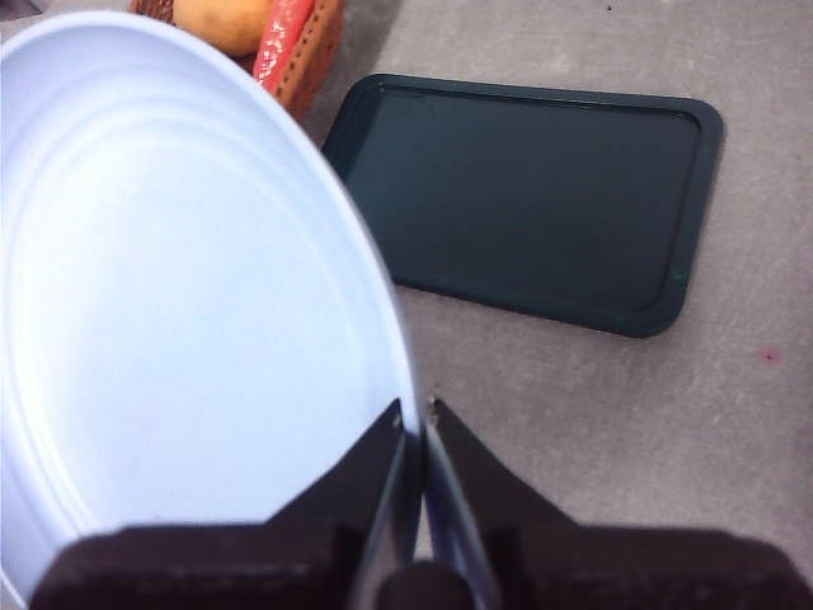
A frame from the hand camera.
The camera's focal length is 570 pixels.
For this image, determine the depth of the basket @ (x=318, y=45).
41.4cm
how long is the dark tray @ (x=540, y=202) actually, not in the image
26.8cm
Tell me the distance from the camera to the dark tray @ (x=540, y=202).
37.5cm
